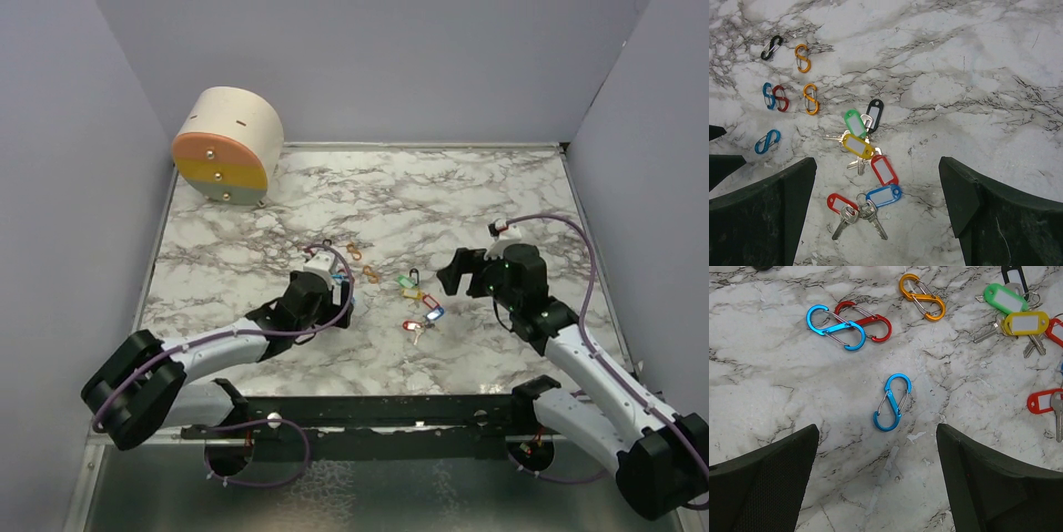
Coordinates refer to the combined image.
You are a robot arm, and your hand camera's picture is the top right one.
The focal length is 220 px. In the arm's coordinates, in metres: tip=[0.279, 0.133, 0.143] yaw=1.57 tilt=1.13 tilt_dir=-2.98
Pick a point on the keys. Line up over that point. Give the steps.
Keys: pixel (860, 166)
Where the gripper would land: (913, 171)
Offset right in the image ≈ -0.072 m
Offset up in the image ≈ 0.007 m
Image right, in the arm's axes = (cos(yaw), sin(yaw)) = (cos(1.57), sin(1.57)) = (0.001, 1.000)
Image up, in the arm's axes = (-sin(yaw), cos(yaw)) = (-1.000, 0.001)
Move = offset right × image right + offset up × image up = -0.072 × (0.001, 1.000) + 0.007 × (-1.000, 0.001) = (-0.007, -0.072) m
Target = tip + move = (0.279, 0.133) + (-0.007, -0.072) = (0.272, 0.061) m
Distance to move = √((-0.007)² + (-0.072)²) = 0.072 m
Lined up already (within 0.02 m)? 0.072 ≥ 0.02, so no
